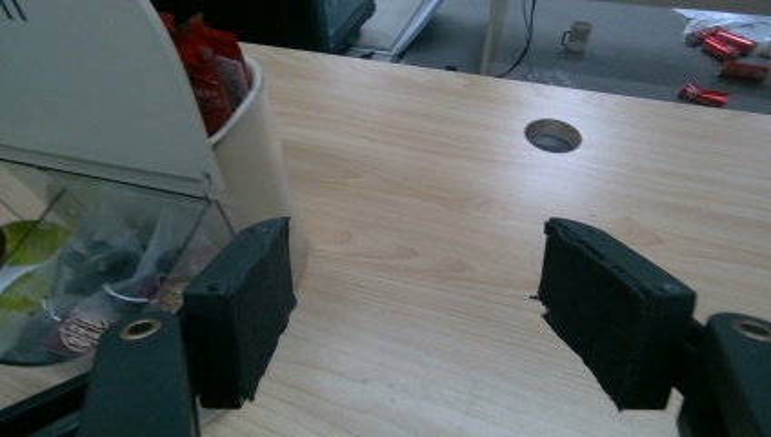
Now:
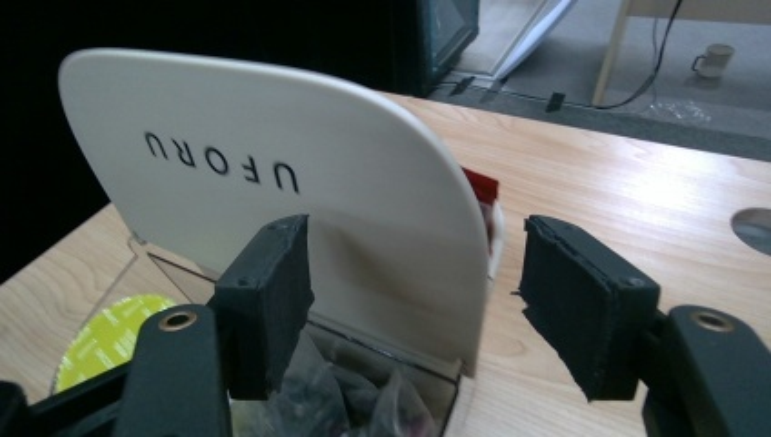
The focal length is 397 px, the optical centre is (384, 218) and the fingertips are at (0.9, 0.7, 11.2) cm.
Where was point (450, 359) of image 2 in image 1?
[199, 180]
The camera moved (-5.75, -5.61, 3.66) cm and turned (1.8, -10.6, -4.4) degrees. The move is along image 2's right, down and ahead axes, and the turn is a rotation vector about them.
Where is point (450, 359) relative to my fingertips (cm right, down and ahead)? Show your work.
In image 1: (199, 180)
Lens distortion: small
Without the rotation = (199, 180) rotated by (-1.8, 10.6, 4.4) degrees = (285, 184)
Parallax in y = 184 - 359 = -175 px
Pixels from centre = 184 - 218 = -34 px
Depth = (focal length * move down - pixels from centre * move ahead) / parallax = (397 * (-5.61) - (-34) * 3.66) / (-175) = (-2227.17 - (-124.44)) / (-175) = -2102.73 / (-175) = 12.0 cm
Right of the camera = (x - centre x) * depth / focal length = (450 - 384) * 12.0 / 397 = 2.0 cm
Down from the camera = (y - centre y) * depth / focal length = (359 - 218) * 12.0 / 397 = 4.3 cm
Offset = (right, down, depth) - fingertips = (2.0, 4.3, 12.0) - (0.9, 0.7, 11.2) = (1.1, 3.6, 0.8) cm
Between the fingers? no
